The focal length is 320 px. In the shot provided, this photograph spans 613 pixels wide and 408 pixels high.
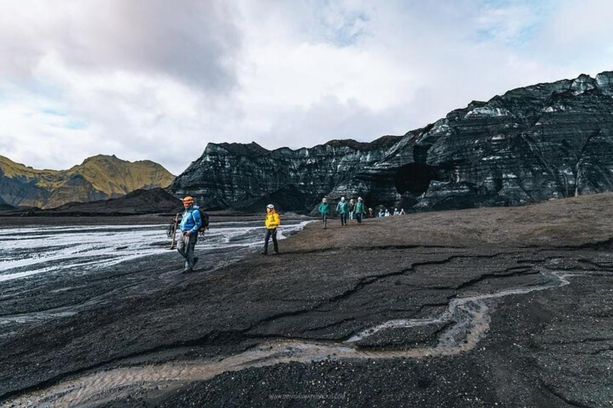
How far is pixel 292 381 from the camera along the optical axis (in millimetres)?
4066

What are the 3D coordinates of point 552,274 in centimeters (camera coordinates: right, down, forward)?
(758, 216, 975)

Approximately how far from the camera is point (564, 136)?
226 ft

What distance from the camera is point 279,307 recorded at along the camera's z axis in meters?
6.95

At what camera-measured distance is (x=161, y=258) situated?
15141mm

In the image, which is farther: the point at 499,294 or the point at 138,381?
the point at 499,294

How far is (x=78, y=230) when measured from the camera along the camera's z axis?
37.4 meters

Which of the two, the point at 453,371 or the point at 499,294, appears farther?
the point at 499,294

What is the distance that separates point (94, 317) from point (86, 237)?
25.9 m

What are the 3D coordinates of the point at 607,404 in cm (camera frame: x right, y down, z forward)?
(324, 217, 342)

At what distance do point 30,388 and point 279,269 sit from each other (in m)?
7.65

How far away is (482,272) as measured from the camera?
9.95m

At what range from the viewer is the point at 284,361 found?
4.70m

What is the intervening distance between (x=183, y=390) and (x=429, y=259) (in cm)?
1020

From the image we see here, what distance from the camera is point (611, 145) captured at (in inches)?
2581

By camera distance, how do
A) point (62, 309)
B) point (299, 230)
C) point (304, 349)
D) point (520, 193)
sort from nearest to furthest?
point (304, 349) < point (62, 309) < point (299, 230) < point (520, 193)

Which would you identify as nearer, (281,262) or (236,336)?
(236,336)

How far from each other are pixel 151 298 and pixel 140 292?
36.9 inches

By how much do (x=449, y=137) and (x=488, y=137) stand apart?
329 inches

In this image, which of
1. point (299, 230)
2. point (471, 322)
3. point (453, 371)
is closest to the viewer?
point (453, 371)

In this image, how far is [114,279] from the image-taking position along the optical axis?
10750 mm

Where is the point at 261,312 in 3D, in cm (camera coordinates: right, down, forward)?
(-93, 228, 662)

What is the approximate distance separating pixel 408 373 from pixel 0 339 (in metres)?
7.22
